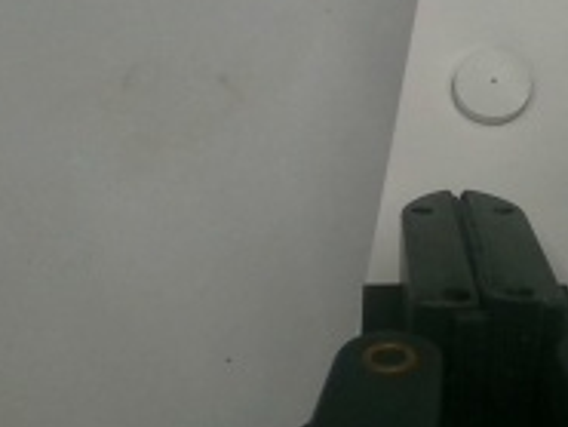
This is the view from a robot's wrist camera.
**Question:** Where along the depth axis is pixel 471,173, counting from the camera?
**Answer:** 4.5 inches

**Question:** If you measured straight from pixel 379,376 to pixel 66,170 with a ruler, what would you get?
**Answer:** 4.5 inches

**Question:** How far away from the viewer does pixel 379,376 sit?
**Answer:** 2.6 inches

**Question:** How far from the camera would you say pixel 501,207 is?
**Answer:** 3.8 inches

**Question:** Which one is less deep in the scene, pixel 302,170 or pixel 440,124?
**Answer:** Pixel 440,124

